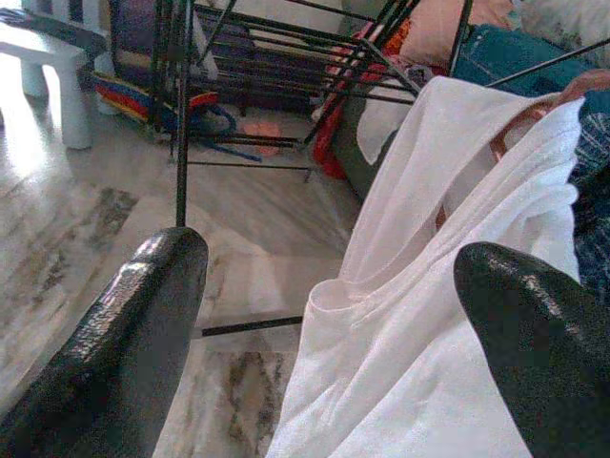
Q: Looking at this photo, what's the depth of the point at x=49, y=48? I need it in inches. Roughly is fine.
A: Maybe 39 inches.
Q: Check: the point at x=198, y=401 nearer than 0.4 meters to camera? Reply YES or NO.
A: NO
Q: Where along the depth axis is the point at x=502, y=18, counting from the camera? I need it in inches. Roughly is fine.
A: About 44 inches.
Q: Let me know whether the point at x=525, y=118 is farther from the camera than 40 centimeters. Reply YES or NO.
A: NO
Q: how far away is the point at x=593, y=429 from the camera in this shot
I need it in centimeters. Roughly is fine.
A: 6 centimeters, roughly.
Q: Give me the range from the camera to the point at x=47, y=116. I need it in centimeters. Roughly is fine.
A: Somewhere near 120 centimeters.
